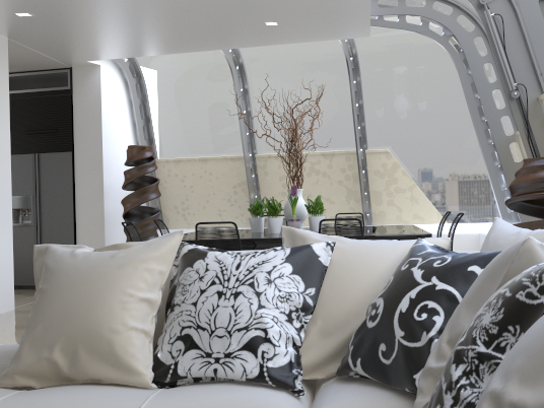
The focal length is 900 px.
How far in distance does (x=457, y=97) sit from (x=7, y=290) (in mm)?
5790

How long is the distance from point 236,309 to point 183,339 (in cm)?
20

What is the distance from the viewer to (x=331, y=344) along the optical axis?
2.90m

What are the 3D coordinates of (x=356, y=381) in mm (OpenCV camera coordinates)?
(262, 546, 2771)

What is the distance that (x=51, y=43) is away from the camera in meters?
10.1

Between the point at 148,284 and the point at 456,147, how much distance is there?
8.89 metres

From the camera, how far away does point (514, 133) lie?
30.9 ft

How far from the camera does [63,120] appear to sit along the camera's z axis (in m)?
11.9

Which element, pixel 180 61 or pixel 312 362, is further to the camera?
pixel 180 61

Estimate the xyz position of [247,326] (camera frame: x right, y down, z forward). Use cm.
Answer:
(-8, 38, 279)

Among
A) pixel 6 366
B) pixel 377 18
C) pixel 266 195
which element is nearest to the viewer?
pixel 6 366

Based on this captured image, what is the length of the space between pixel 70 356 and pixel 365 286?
0.97 metres

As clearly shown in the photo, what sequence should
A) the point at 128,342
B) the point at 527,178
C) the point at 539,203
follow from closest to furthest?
the point at 128,342 < the point at 527,178 < the point at 539,203

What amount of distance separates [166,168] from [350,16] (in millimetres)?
4580

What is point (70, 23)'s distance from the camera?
9.06 m

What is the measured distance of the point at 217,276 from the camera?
2.93 metres

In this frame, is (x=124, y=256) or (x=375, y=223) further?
(x=375, y=223)

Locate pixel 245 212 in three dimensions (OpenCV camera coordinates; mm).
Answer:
(-371, 120, 12533)

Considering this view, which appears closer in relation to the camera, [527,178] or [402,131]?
[527,178]

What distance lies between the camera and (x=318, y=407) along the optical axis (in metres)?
2.56

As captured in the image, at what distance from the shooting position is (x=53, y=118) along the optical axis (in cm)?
1194

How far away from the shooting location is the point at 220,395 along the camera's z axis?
2.63 metres

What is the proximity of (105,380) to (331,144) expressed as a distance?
30.3ft
